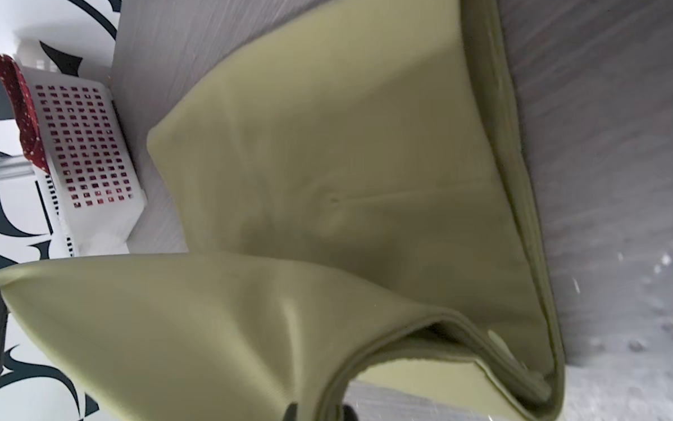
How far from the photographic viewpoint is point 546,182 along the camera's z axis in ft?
0.445

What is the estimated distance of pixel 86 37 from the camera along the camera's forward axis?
20.11 inches

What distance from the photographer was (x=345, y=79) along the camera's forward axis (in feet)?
0.593

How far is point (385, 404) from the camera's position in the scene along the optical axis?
0.236 m

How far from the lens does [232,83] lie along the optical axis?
25.6 centimetres

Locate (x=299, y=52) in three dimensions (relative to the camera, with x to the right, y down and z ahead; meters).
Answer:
(-0.021, -0.079, 0.200)

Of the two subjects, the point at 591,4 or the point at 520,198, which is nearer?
the point at 591,4

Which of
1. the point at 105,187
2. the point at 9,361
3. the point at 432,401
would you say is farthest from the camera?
the point at 9,361

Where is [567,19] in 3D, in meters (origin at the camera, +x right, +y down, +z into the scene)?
(0.071, -0.055, 0.119)

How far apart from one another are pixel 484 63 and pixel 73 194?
0.513 meters

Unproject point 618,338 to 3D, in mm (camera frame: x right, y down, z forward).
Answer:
(94, 40, 130)

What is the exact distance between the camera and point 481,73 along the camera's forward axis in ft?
0.455

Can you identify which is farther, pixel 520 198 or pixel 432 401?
pixel 432 401

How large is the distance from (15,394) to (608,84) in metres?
0.912

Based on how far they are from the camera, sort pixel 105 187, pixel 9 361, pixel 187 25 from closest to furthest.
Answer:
1. pixel 187 25
2. pixel 105 187
3. pixel 9 361

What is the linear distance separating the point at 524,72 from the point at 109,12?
1.803 ft

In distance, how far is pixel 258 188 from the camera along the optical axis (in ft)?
0.871

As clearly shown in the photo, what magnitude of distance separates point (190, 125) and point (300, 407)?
0.302 metres

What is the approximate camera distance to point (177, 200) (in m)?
0.407

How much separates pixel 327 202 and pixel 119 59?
43.5cm

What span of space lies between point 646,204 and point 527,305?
51mm

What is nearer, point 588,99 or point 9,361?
point 588,99

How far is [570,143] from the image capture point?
0.417ft
